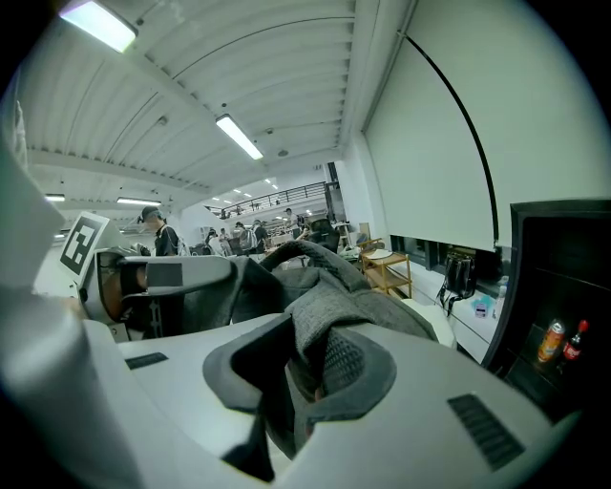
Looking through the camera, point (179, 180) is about 9 ft away.
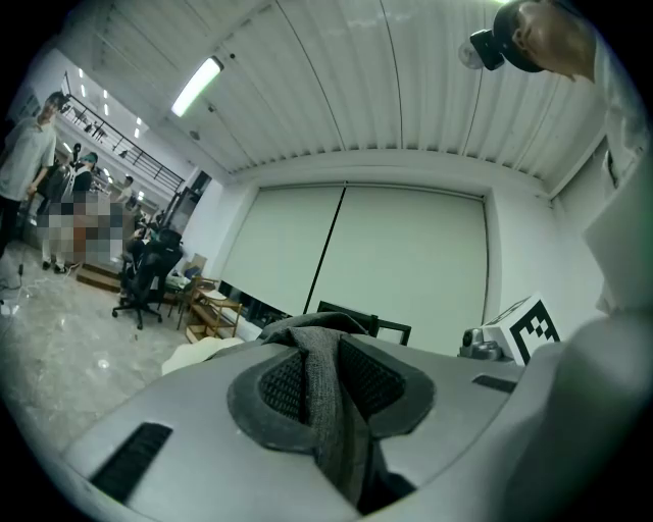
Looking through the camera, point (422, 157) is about 5 ft away.
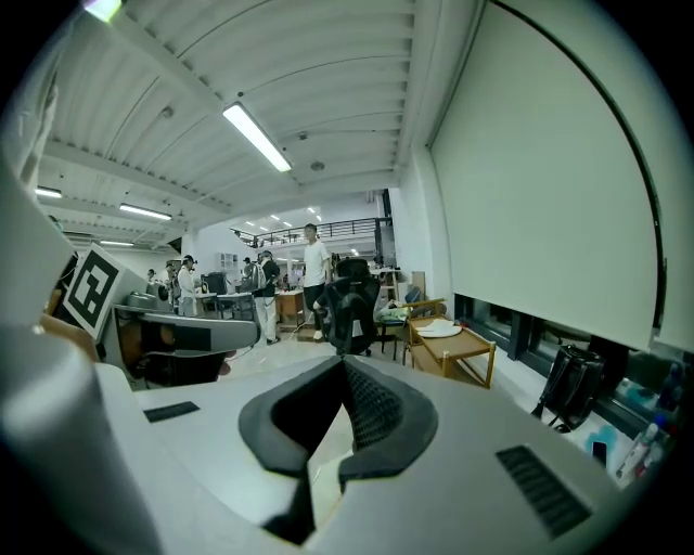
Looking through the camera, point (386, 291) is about 11 ft away.
